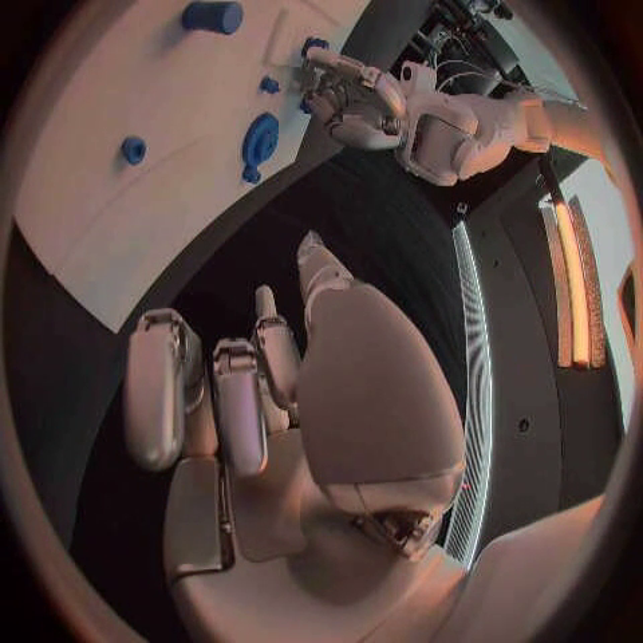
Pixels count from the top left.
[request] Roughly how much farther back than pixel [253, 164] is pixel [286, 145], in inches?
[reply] About 2.4in
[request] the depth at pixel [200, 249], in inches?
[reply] About 8.9in
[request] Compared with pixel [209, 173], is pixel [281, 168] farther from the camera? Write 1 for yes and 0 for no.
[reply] 1
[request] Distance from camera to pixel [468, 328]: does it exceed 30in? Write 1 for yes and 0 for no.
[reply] 1
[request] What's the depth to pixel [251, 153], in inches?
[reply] About 6.9in
